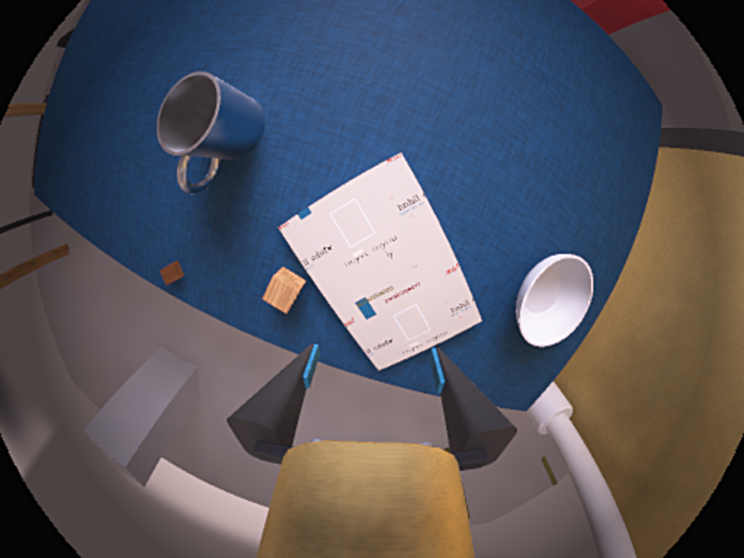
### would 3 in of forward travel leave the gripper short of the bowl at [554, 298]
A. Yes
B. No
A

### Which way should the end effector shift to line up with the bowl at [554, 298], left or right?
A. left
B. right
B

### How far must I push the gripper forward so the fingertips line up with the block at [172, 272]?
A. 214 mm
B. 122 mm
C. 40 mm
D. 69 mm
B

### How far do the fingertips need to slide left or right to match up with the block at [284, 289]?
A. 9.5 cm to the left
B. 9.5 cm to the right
A

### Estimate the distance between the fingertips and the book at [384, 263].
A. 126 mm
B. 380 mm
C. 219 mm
A

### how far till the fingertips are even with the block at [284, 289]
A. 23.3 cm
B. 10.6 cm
B

